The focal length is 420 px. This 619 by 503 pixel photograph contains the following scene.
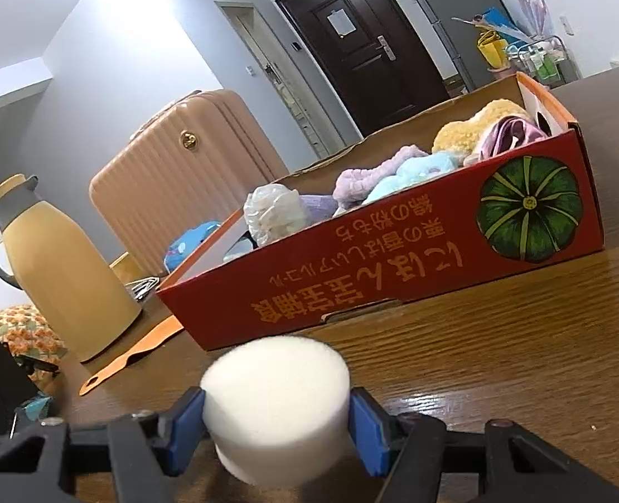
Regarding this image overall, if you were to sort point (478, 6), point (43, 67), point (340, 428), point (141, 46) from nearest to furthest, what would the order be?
1. point (340, 428)
2. point (478, 6)
3. point (141, 46)
4. point (43, 67)

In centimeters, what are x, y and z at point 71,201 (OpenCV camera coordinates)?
(-228.2, -54.6, 353.6)

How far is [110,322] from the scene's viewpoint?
1.848 feet

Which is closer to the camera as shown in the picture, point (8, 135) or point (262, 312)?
point (262, 312)

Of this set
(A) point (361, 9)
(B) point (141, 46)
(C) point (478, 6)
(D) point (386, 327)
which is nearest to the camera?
(D) point (386, 327)

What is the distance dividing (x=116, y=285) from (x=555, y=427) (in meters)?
0.612

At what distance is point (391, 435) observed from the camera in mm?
93

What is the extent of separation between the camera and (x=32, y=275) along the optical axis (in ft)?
1.699

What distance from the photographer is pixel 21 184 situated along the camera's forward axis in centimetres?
52.3

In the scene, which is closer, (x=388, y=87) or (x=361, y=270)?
(x=361, y=270)

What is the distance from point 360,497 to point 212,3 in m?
3.745

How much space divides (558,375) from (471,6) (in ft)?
9.750

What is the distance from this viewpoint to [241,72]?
2.975 meters

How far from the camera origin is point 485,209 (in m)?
0.200

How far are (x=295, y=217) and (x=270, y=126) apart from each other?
2.833 m

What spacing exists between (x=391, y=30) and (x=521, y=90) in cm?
439.7

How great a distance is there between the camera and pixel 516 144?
21.8 cm

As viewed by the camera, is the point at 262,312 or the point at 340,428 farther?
the point at 262,312

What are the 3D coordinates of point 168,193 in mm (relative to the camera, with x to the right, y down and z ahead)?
(-217, -94, 616)

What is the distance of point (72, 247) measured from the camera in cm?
54.9

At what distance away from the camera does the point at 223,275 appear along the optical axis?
0.292 m

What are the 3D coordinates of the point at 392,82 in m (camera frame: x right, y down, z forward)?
(0.944, -1.895, 4.309)

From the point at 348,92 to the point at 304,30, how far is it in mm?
892
